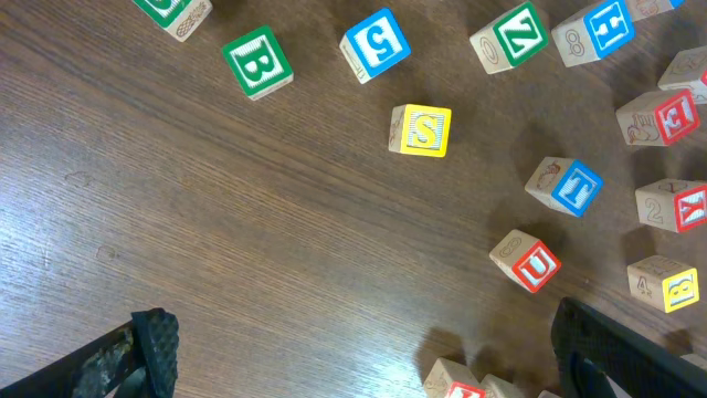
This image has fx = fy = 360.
<question>On which side, left or right, of the fingers is the cube at (664, 286)? Answer in a sentence.</question>
<answer>From the hand's current position, the cube at (664, 286) is to the right.</answer>
<question>Estimate the camera's range to the cube at (664, 286). (in m) Answer in a sentence.</question>
<answer>The range from the camera to the cube at (664, 286) is 0.276 metres.</answer>
<question>does the gripper need to shift left to line up with the block at (373, 45)</question>
<answer>no</answer>
<question>Project the fingertip-to-block at (373, 45) vector onto the approach axis: how long is it? (in m) Answer in a sentence.</question>
<answer>Looking down the gripper's axis, the fingertips are behind the block at (373, 45) by 0.158 metres.</answer>
<question>What up/down adjustment of the end effector, in its own frame, centers it on the block at (373, 45)? (in m) Answer in a sentence.</question>
<answer>Viewed through the wrist-mounted camera, the block at (373, 45) is displaced vertically from the gripper's boresight by 0.061 metres up.</answer>
